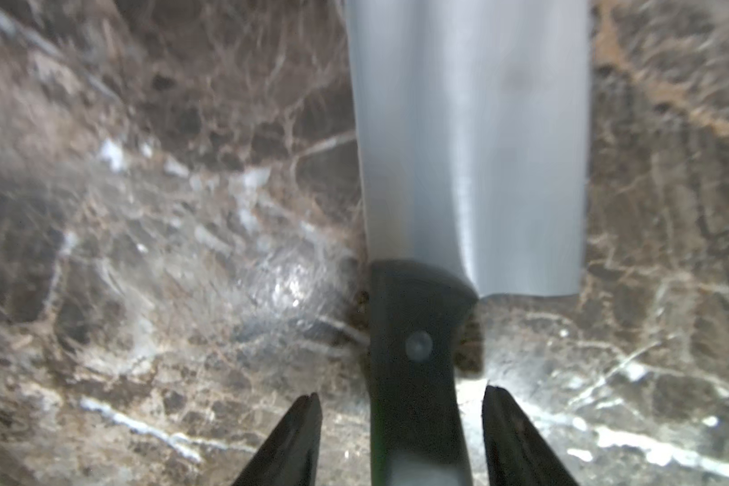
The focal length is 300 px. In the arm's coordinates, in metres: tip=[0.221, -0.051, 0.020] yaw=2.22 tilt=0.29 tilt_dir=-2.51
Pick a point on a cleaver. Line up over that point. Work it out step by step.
Cleaver: at (470, 49)
Spot straight below the gripper: (394, 408)
Error right in the image ~ 0.022 m
Error up in the image ~ 0.100 m
Image right, in the arm's axes = (cos(yaw), sin(yaw)) = (cos(2.22), sin(2.22)) = (-0.605, 0.797)
Image up, in the arm's axes = (-sin(yaw), cos(yaw)) = (-0.797, -0.605)
Move = error right * image right + error up * image up = 0.022 * (-0.605, 0.797) + 0.100 * (-0.797, -0.605) = (-0.093, -0.043) m
New position = tip + move = (0.221, -0.051) + (-0.093, -0.043) = (0.128, -0.094) m
Distance to move = sqrt((-0.093)**2 + (-0.043)**2) = 0.102 m
Lined up before moving (within 0.02 m)? 0.102 >= 0.02, so no
